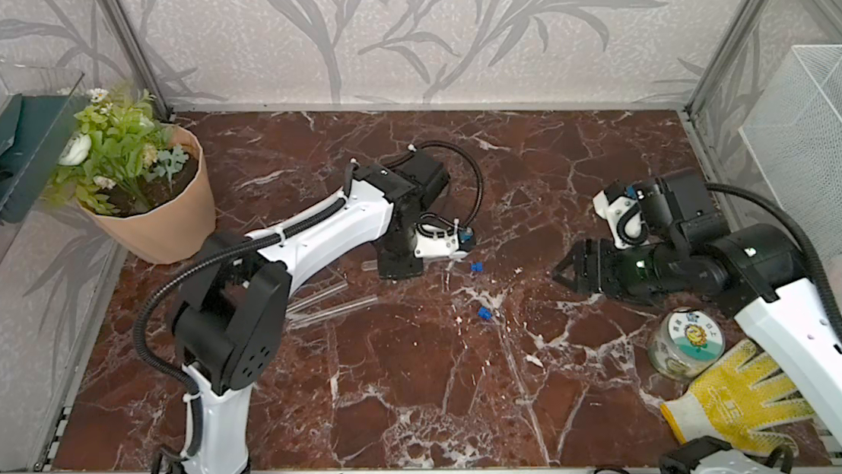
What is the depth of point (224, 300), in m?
0.540
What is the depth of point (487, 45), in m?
1.154
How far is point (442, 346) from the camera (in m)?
0.895
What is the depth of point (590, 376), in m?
0.863
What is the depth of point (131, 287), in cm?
96.3
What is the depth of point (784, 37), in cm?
99.9
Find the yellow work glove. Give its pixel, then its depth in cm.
(724, 402), 83.3 cm
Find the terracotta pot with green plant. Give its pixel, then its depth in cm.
(146, 186), 95.4 cm
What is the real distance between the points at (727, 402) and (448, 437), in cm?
42.1
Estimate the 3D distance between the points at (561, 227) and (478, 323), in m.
0.255
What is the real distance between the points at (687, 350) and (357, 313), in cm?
50.3
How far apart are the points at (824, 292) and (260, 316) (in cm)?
47.6
